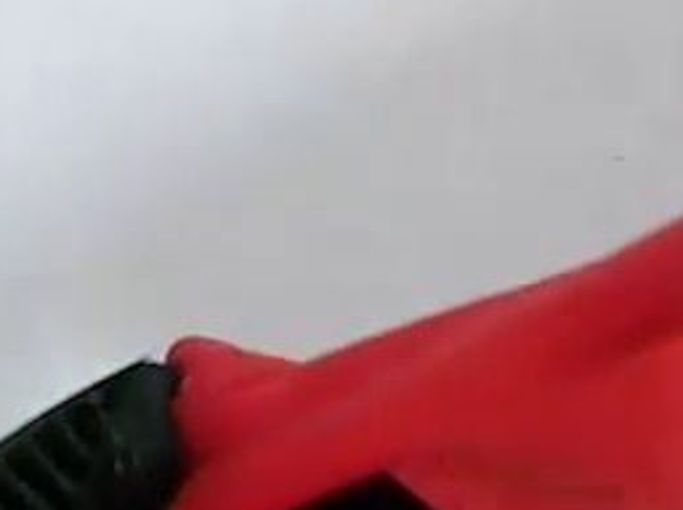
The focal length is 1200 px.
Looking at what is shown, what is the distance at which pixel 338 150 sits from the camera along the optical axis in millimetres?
249

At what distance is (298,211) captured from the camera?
0.248 m

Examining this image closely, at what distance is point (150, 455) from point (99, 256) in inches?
5.61

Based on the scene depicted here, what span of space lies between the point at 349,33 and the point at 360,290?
55mm

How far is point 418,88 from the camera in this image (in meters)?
0.247

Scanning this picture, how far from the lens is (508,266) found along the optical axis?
0.778ft

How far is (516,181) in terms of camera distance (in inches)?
9.43

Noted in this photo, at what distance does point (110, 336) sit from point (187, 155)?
0.138 feet

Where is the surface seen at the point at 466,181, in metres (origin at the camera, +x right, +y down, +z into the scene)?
(0.025, -0.015, 0.242)

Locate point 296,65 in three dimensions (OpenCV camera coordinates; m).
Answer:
(-0.010, -0.040, 0.254)

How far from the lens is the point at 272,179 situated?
0.823 feet

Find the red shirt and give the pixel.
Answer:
(668, 444)

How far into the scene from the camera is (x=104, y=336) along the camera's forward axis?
0.253 m

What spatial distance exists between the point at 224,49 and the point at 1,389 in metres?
0.088

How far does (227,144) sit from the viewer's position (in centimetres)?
25.5
